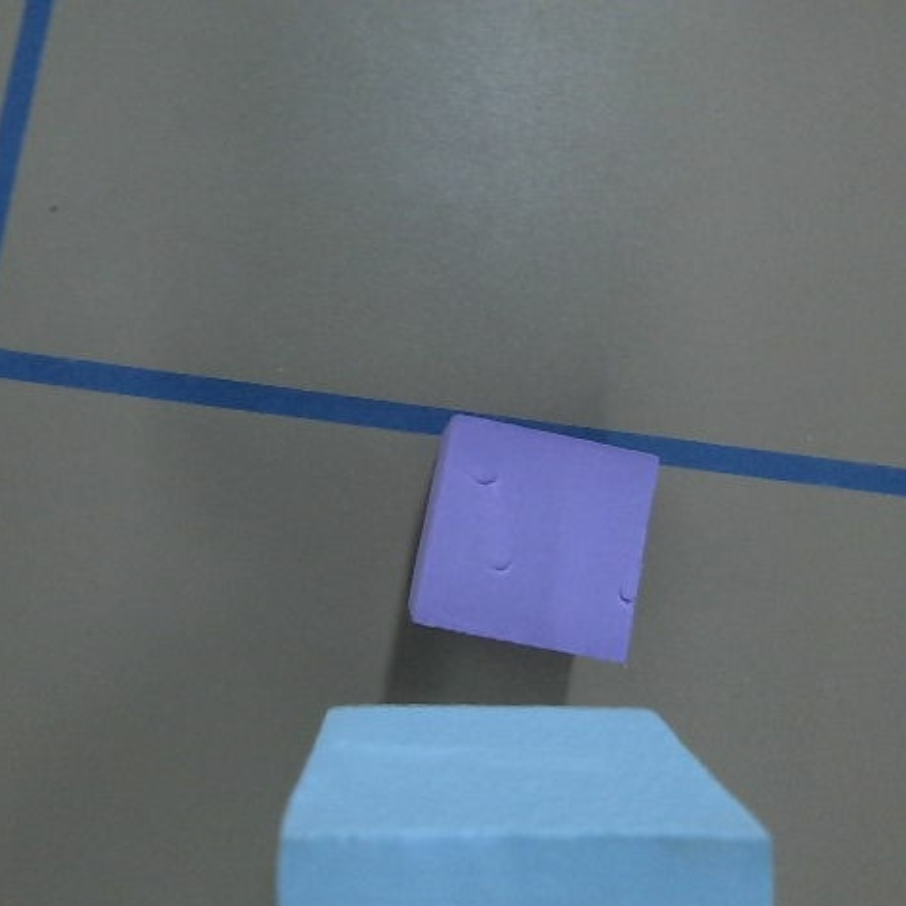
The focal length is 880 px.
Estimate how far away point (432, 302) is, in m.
0.312
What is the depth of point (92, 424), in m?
0.302
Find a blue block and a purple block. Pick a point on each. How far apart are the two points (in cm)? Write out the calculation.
Blue block: at (426, 809), depth: about 10.8 cm
Purple block: at (531, 544), depth: about 24.6 cm
Gap in the image plane: about 3.6 cm
Depth gap = 24.6 - 10.8 = 13.8 cm
Straight-line distance = sqrt(gap in the image plane^2 + depth gap^2) = sqrt(3.6^2 + 13.8^2) = 14.3 cm
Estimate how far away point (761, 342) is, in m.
0.316
